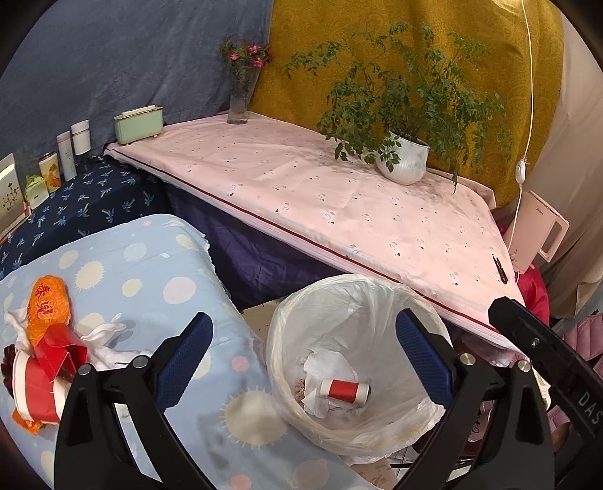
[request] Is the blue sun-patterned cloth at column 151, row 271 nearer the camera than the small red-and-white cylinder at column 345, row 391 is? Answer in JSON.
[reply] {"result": true}
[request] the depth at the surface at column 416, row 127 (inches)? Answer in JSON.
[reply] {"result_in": 23.1}
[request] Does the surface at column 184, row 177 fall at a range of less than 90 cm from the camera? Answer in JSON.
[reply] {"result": true}
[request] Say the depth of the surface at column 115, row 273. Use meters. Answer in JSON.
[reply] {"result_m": 0.273}
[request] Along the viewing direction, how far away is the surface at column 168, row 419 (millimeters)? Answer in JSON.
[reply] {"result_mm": 154}
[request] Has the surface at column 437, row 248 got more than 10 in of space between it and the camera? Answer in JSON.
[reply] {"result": true}
